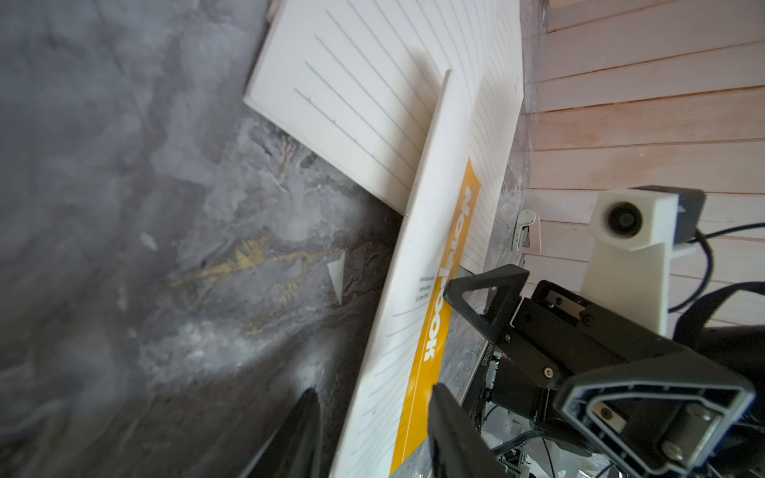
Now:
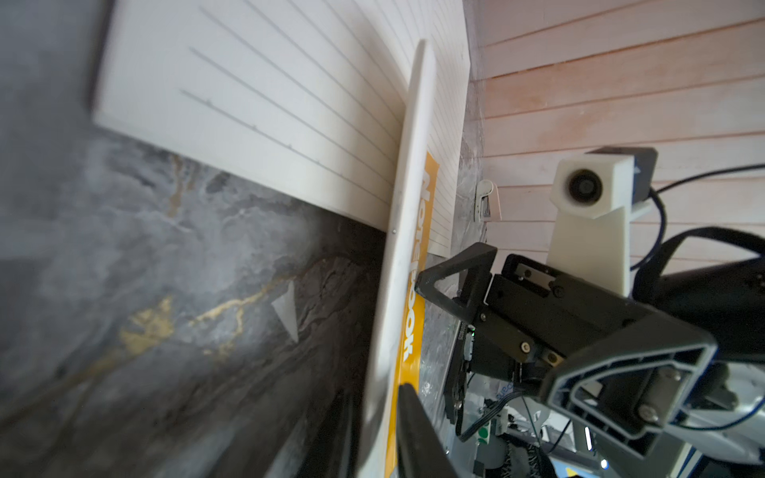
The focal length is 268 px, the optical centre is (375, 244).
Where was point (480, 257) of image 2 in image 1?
[511, 277]
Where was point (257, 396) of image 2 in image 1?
[306, 335]
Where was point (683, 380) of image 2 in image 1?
[713, 422]
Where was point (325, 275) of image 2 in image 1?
[369, 256]
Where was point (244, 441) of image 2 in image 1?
[292, 368]
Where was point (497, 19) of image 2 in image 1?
[556, 57]
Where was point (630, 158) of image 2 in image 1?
[674, 196]
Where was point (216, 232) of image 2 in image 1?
[300, 197]
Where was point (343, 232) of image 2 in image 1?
[388, 223]
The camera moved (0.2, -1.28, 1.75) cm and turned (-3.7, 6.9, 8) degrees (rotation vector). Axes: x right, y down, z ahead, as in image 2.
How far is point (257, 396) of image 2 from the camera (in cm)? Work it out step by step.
Match in image 1: (306, 335)
Lens distortion: small, but non-square pixels can throw off triangulation
Depth ≈ 7.8 cm
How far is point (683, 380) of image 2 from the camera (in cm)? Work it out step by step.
Match in image 1: (713, 422)
Lens distortion: small, but non-square pixels can throw off triangulation
Depth ≈ 12.0 cm
